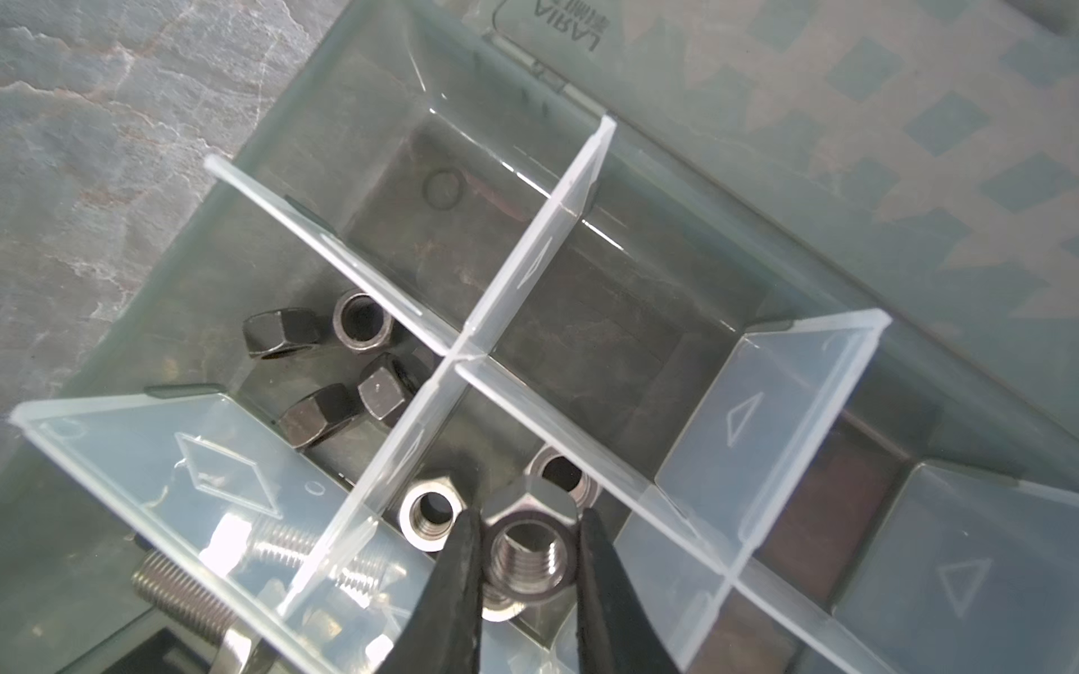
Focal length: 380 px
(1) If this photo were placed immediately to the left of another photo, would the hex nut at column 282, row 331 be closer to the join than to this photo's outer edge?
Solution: No.
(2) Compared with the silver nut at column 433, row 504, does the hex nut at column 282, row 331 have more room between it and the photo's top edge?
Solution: No.
